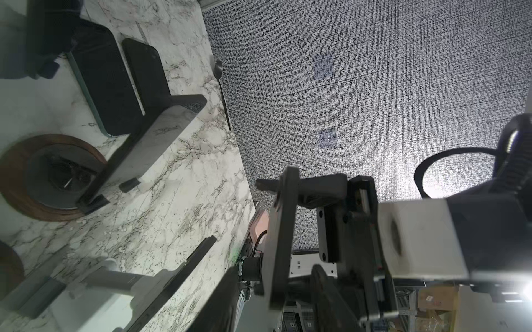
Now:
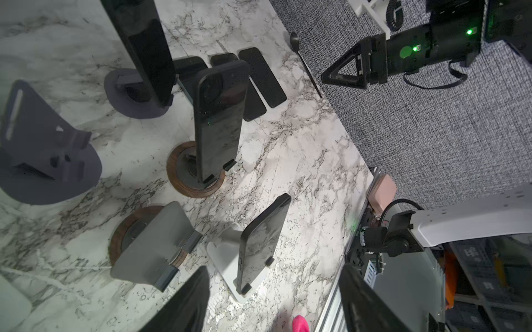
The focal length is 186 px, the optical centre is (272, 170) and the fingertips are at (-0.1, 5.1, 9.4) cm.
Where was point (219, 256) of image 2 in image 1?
[73, 313]
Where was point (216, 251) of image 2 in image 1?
[71, 305]
